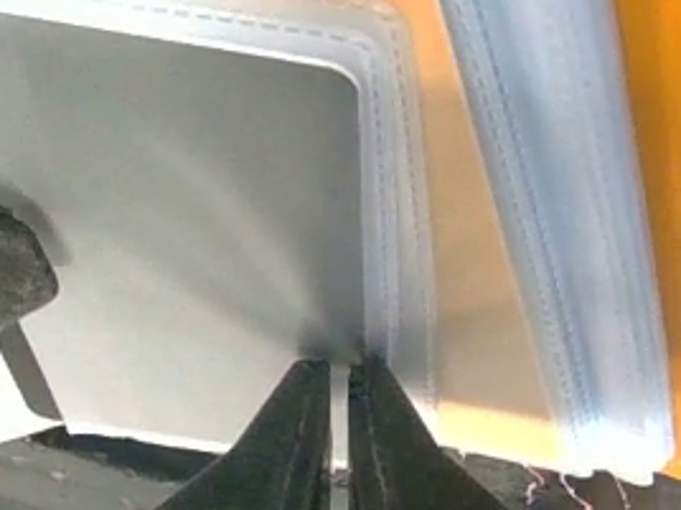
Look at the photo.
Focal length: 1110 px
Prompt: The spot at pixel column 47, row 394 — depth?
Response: about 161 mm

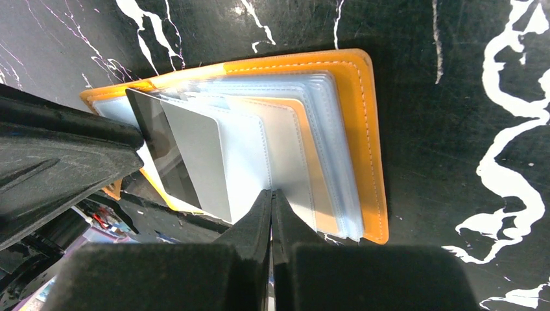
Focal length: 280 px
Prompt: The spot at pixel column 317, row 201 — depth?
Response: about 132 mm

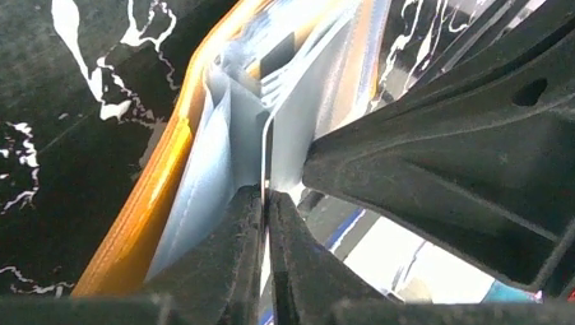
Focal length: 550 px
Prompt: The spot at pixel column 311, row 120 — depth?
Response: about 156 mm

